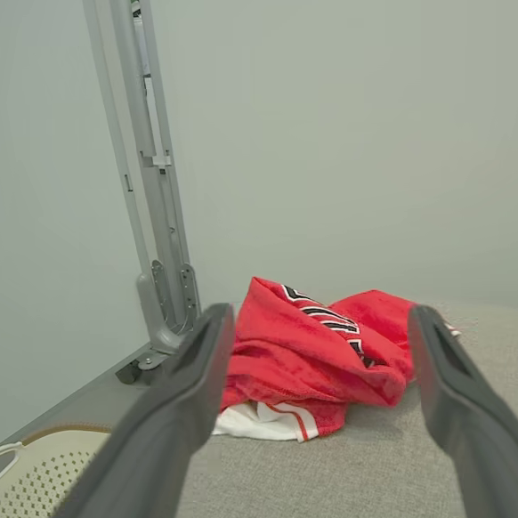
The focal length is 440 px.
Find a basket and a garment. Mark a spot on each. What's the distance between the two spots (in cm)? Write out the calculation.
Basket: at (23, 505), depth ≈ 64.2 cm
Garment: at (316, 358), depth ≈ 32.4 cm
Difference in the image plane ≈ 51.4 cm
Depth difference = 64.2 - 32.4 = 31.8 cm
Total distance = √(difference in the image plane² + depth difference²) = √(51.4² + 31.8²) = 60.4 cm
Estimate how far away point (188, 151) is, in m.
0.946
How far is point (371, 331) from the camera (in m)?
0.358
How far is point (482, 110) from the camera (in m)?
0.697
